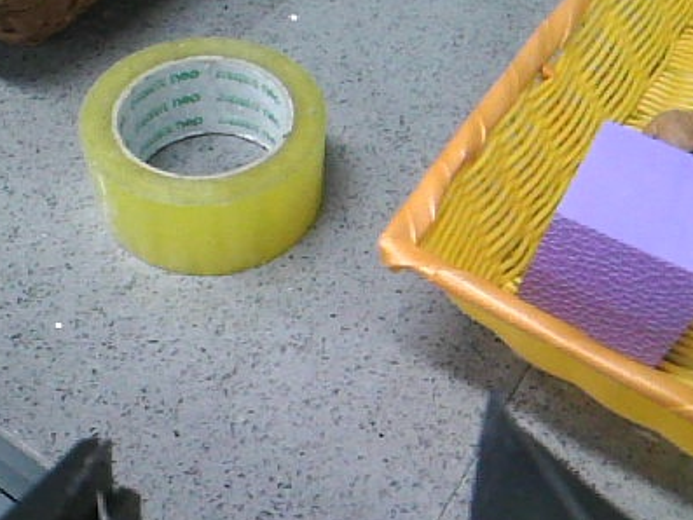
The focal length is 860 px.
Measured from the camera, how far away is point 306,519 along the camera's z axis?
318 mm

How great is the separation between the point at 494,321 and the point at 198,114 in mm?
205

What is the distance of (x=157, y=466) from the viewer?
32.7 centimetres

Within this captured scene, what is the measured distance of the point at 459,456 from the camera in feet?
1.110

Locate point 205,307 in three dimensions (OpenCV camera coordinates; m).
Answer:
(-0.062, 0.021, 0.376)

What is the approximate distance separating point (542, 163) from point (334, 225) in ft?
0.321

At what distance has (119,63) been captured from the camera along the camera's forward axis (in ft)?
1.314

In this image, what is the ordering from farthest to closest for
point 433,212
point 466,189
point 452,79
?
point 452,79, point 466,189, point 433,212

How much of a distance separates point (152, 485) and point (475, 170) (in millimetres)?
176

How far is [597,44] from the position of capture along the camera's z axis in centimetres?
43.1

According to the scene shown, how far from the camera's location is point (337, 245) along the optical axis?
40.1 centimetres

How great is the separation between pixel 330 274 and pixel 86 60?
0.655ft

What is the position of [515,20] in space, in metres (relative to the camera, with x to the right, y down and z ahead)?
(0.099, -0.141, 0.514)

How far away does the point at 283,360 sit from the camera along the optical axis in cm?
36.1

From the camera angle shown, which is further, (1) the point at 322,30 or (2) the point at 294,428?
(1) the point at 322,30

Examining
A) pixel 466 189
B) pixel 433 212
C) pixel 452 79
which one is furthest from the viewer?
pixel 452 79

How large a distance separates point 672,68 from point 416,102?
0.137 metres

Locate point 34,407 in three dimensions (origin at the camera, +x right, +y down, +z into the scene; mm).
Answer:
(-126, 60, 340)

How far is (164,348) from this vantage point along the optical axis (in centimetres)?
36.1

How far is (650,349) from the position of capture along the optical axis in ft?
1.110

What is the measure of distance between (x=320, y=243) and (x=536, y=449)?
0.301 metres

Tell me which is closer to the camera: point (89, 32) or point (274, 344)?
point (274, 344)

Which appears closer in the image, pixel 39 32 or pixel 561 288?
pixel 561 288
